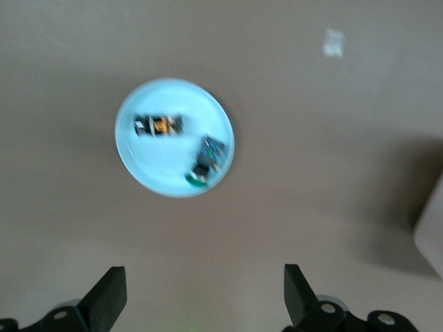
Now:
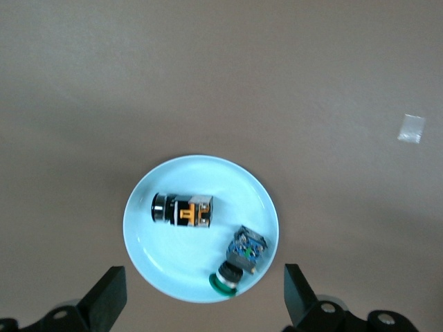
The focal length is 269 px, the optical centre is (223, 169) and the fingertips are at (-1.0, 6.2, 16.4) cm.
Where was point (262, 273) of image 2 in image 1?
[225, 171]
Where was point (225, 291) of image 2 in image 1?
[198, 185]
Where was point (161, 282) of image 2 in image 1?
[151, 183]
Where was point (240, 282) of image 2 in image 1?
[210, 179]
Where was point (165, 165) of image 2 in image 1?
[141, 92]
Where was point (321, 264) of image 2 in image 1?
[271, 162]
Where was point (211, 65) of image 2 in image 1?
[166, 3]
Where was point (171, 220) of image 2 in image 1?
[151, 135]
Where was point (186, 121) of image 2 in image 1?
[152, 53]
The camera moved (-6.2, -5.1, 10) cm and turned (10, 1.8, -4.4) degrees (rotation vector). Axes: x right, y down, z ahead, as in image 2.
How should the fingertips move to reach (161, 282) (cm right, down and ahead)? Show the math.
In image 1: (151, 183)
Lens distortion: small
Without the rotation = (151, 183) rotated by (-10, -1.8, 4.4) degrees = (137, 225)
Shift in y = 225 - 282 = -57 px
Pixels from centre = 225 - 169 = 56 px
Depth = (focal length * move down - pixels from centre * move ahead) / shift = (269 * (-5.1) - 56 * 10) / (-57) = (-1371.9 - 560) / (-57) = -1931.9 / (-57) = 33.9 cm
Right of the camera ≈ -7.9 cm
Down from the camera ≈ 14.4 cm
From the fingertips = (right, down, depth) - fingertips = (-7.9, 14.4, 33.9) - (-1.0, 6.2, 16.4) = (-6.9, 8.2, 17.5) cm
Between the fingers? no
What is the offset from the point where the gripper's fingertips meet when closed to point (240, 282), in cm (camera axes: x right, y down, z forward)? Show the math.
In image 1: (210, 179)
Lens distortion: small
Without the rotation = (210, 179) rotated by (-10, -1.8, 4.4) degrees = (199, 225)
Shift in y = 225 - 282 = -57 px
Pixels from centre = 225 - 169 = 56 px
Depth = (focal length * move down - pixels from centre * move ahead) / shift = (269 * (-5.1) - 56 * 10) / (-57) = (-1371.9 - 560) / (-57) = -1931.9 / (-57) = 33.9 cm
Right of the camera ≈ 2.1 cm
Down from the camera ≈ 14.4 cm
From the fingertips = (right, down, depth) - fingertips = (2.1, 14.4, 33.9) - (-1.0, 6.2, 16.4) = (3.1, 8.2, 17.5) cm
Between the fingers? no
